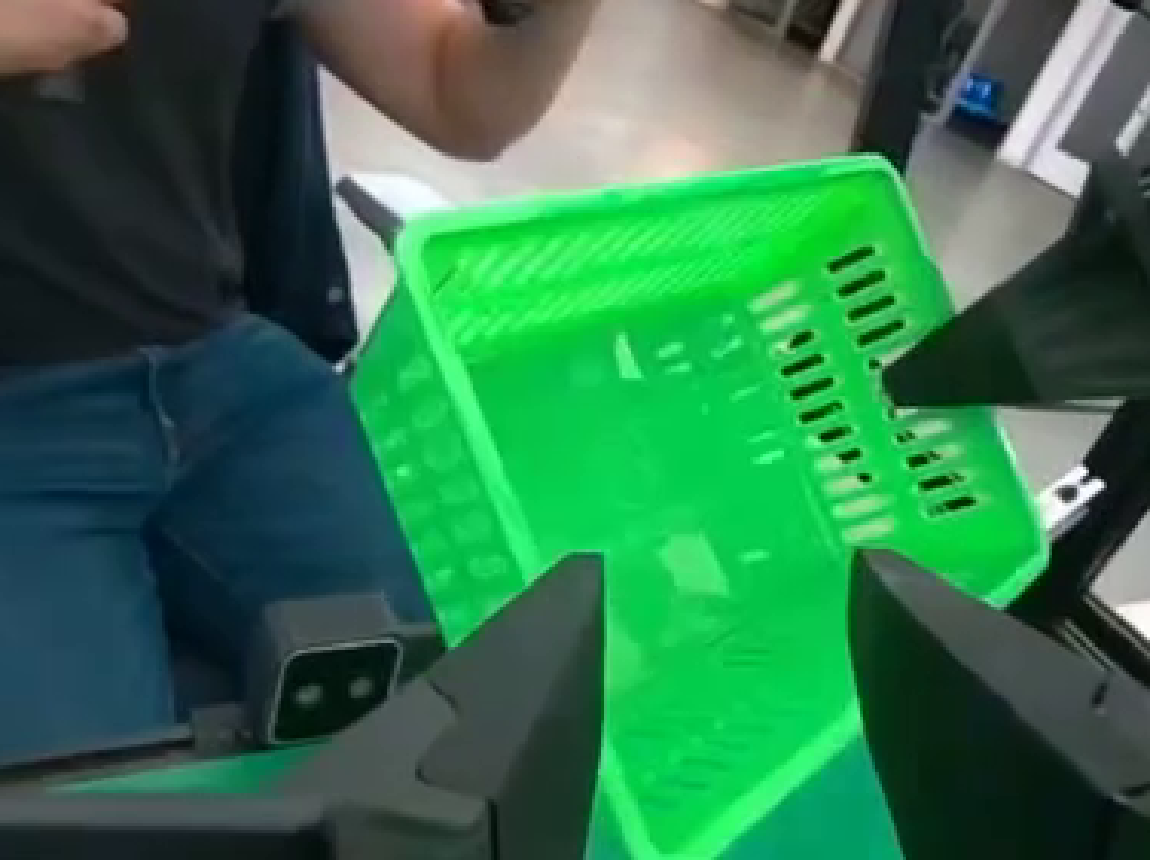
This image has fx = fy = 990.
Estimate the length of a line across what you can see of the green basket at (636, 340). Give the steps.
True span ~ 11.2 cm
Edges: (585, 195), (820, 764)
Span in pixels = sqrt((820 - 585)**2 + (764 - 195)**2) = 616 px
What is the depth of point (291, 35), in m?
0.763
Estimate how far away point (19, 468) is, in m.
0.605
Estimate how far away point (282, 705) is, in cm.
32.8
